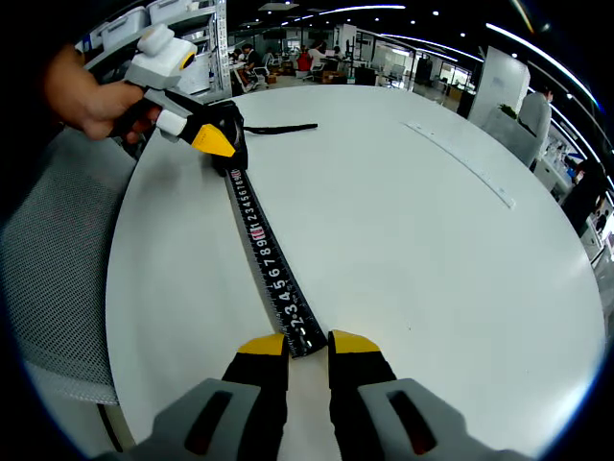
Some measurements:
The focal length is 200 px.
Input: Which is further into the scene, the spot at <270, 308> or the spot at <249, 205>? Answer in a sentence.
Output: Of the spot at <270, 308> and the spot at <249, 205>, the one with the larger depth is the spot at <249, 205>.
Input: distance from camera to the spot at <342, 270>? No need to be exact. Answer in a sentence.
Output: The spot at <342, 270> is at a depth of 6in.
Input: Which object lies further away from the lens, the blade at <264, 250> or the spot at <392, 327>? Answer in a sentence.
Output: Seen from the camera, of the blade at <264, 250> and the spot at <392, 327> the further one is the blade at <264, 250>.
